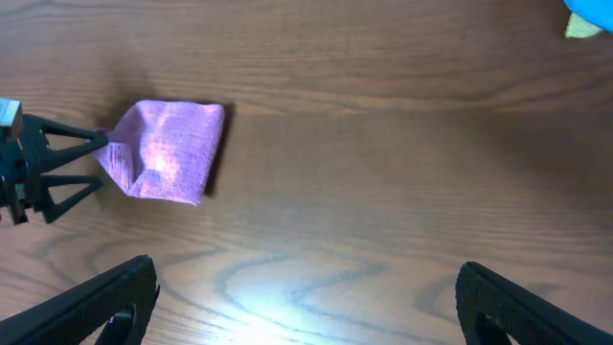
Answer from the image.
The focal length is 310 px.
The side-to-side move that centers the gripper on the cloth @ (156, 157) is 19.3 cm left.
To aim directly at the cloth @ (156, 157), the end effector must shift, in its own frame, down.
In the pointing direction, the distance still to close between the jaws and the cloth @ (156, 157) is 30.0 cm.
